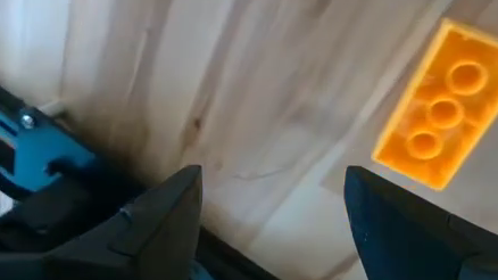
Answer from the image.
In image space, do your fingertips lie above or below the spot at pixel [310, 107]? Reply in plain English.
The fingertips appear below the spot at pixel [310, 107] in the shot.
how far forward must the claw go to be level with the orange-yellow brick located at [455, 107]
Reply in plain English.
Still 0.042 meters.
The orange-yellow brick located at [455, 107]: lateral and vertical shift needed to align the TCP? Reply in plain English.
Just 0.073 meters to the right and 0.011 meters up.
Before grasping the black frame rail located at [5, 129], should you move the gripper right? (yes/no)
no
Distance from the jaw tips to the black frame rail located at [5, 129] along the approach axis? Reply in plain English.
0.154 meters from the fingertips.
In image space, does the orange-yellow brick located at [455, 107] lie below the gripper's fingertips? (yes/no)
No.
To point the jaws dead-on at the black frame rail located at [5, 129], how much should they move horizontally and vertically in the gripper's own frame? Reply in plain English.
The sideways and vertical offset from the gripper's axis to the black frame rail located at [5, 129] is 0.188 meters to the left and 0.043 meters down.
